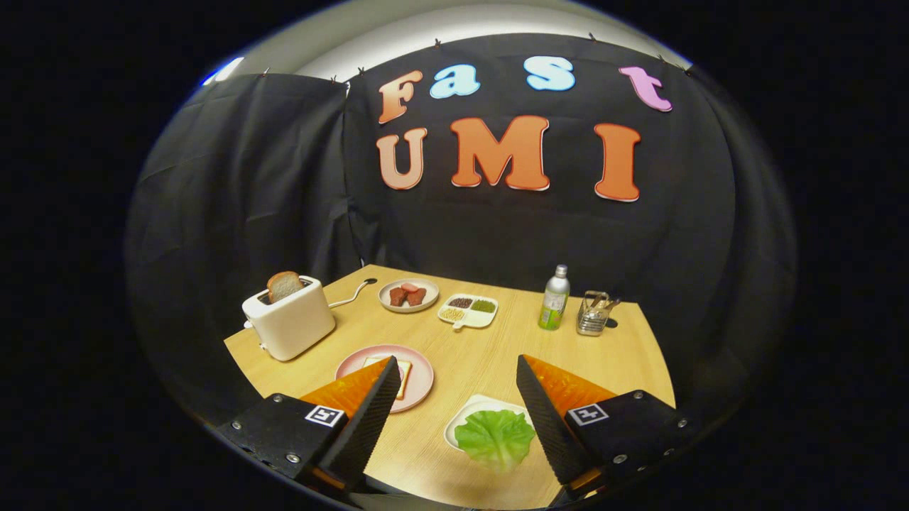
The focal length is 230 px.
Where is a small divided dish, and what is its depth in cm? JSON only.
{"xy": [459, 313], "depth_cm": 63.3}
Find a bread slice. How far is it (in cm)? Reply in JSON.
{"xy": [285, 284], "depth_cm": 40.9}
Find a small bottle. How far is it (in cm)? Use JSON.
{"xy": [557, 286], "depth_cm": 50.1}
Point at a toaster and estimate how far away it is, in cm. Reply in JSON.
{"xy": [292, 321], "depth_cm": 39.7}
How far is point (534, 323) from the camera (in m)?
0.588
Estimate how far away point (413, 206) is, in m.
0.986
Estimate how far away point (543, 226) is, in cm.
74.8
